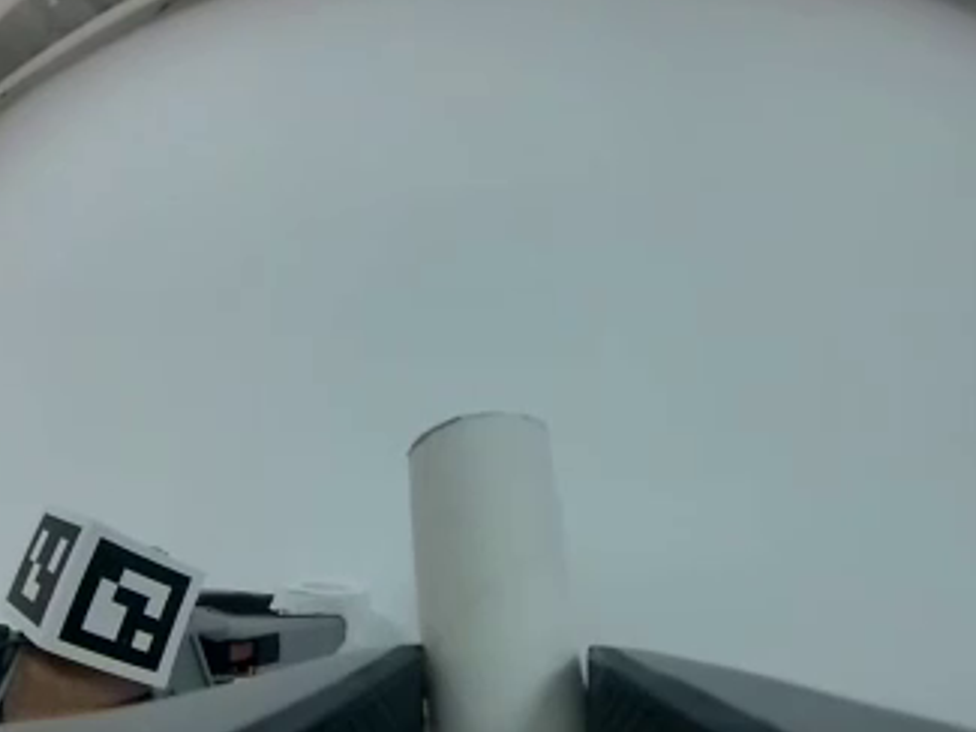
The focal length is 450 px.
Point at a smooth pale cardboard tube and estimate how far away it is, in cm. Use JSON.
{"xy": [497, 598], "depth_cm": 10.6}
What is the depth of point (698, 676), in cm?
8.2
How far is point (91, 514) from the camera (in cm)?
42.3
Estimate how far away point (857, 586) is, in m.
0.328
